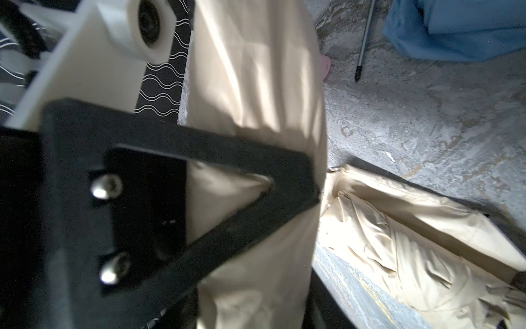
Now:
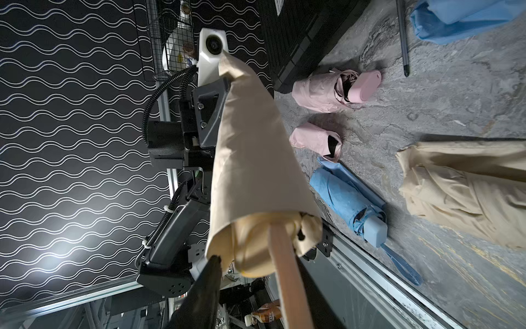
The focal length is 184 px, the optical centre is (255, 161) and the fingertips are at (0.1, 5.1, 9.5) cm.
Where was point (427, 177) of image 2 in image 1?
[353, 215]
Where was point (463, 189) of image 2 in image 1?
[386, 241]
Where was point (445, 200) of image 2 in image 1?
[365, 247]
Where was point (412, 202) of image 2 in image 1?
[327, 234]
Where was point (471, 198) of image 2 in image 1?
[391, 253]
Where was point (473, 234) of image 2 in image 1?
[377, 284]
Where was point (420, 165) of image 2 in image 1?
[344, 194]
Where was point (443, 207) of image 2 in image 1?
[360, 253]
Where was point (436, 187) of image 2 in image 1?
[360, 231]
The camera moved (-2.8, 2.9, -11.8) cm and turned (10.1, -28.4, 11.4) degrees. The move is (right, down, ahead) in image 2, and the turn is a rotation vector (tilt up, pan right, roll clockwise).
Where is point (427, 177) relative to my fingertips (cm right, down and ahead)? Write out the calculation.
In image 1: (353, 215)
Lens distortion: small
Without the rotation = (353, 215) rotated by (-10.1, 28.4, -11.4) degrees = (579, 253)
Disparity in x = 579 - 427 = 152 px
Pixels from centre = 579 - 255 = 324 px
Depth = (focal length * move right - pixels from centre * move ahead) / disparity = (184 * (-2.8) - 324 * (-11.8)) / 152 = (-515.2 - (-3823.2)) / 152 = 3308 / 152 = 21.8 cm
Right of the camera ≈ 20.6 cm
Down from the camera ≈ 1.8 cm
From the fingertips = (right, down, depth) - fingertips = (20.6, 1.8, 21.8) - (0.1, 5.1, 9.5) = (20.5, -3.3, 12.3) cm
Between the fingers? no
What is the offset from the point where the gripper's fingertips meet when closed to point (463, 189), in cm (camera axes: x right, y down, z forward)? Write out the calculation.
In image 1: (386, 241)
Lens distortion: small
Without the rotation = (386, 241) rotated by (-10.1, 28.4, -11.4) degrees = (732, 314)
Disparity in x = 732 - 463 = 269 px
Pixels from centre = 732 - 255 = 477 px
Depth = (focal length * move right - pixels from centre * move ahead) / disparity = (184 * (-2.8) - 477 * (-11.8)) / 269 = (-515.2 - (-5628.6)) / 269 = 5113.4 / 269 = 19.0 cm
Right of the camera ≈ 21.6 cm
Down from the camera ≈ 2.8 cm
From the fingertips = (right, down, depth) - fingertips = (21.6, 2.8, 19.0) - (0.1, 5.1, 9.5) = (21.5, -2.3, 9.5) cm
Between the fingers? no
